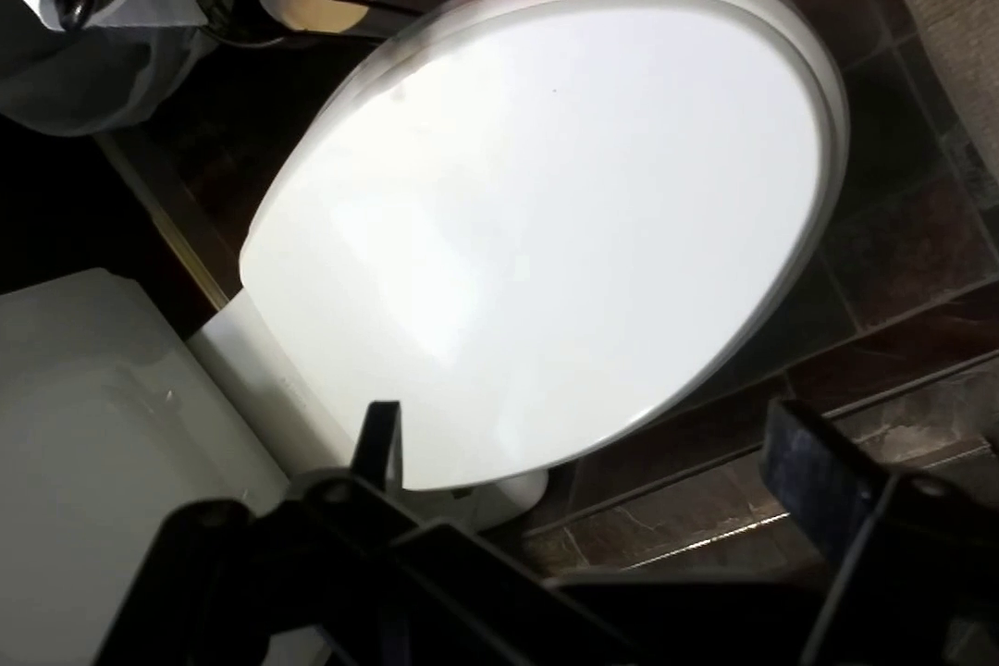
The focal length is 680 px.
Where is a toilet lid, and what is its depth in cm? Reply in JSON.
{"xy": [568, 222], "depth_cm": 48.3}
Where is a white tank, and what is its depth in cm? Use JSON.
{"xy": [48, 444], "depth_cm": 51.6}
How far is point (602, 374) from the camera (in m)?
0.518
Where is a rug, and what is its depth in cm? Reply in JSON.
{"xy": [993, 92], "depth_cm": 69.7}
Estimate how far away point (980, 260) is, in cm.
75.1
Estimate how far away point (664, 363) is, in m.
0.502
